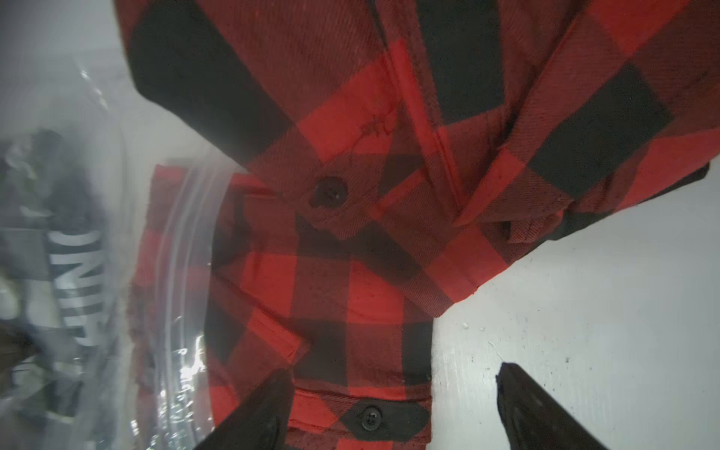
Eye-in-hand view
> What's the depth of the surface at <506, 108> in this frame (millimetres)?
~97 millimetres.
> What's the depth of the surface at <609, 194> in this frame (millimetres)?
~110 millimetres.
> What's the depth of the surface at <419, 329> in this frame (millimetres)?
~162 millimetres.
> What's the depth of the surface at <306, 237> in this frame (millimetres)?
~171 millimetres.
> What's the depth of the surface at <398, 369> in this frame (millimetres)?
~161 millimetres.
